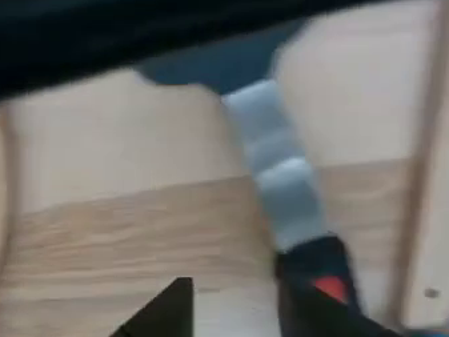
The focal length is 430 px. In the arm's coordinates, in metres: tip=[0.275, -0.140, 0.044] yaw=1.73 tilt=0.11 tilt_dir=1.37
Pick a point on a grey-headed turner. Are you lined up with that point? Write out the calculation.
Grey-headed turner: pixel (268, 164)
Going straight down, the gripper lands at: (213, 214)
Offset right in the picture ≈ 0.015 m
Offset up in the picture ≈ 0.024 m
Picture right, in the arm's axes = (cos(yaw), sin(yaw)) = (cos(1.73), sin(1.73)) = (-0.159, 0.987)
Picture up, in the arm's axes = (-sin(yaw), cos(yaw)) = (-0.987, -0.159)
Move = offset right × picture right + offset up × picture up = 0.015 × (-0.159, 0.987) + 0.024 × (-0.987, -0.159) = (-0.026, 0.011) m
Target = tip + move = (0.275, -0.140) + (-0.026, 0.011) = (0.249, -0.129) m
Length of the move = √((-0.026)² + 0.011²) = 0.028 m
Lined up (within 0.02 m)? 0.028 ≥ 0.02, so no
